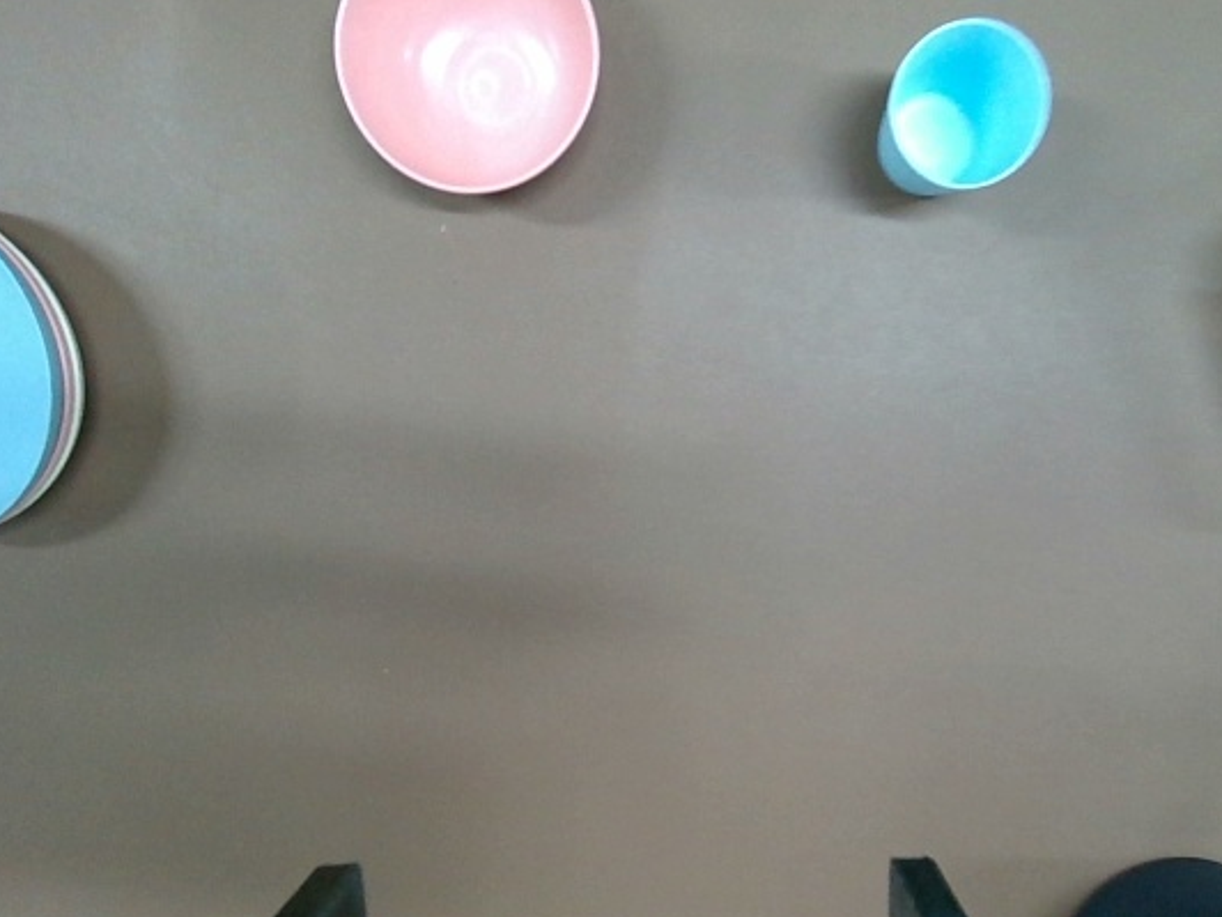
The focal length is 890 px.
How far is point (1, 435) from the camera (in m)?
0.512
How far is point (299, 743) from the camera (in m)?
0.588
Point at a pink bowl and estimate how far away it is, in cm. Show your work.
Position in the image: (467, 86)
Opposite edges: (343, 93), (593, 93)
Span in the image = 593 - 343 = 250 px
Real span ~ 13.1 cm
Distance from the camera = focal length * real span / span in the image = 890 * 13.1 / 250 = 46.6 cm
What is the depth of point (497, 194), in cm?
51.6
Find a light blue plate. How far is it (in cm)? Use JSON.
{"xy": [3, 348], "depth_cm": 50.6}
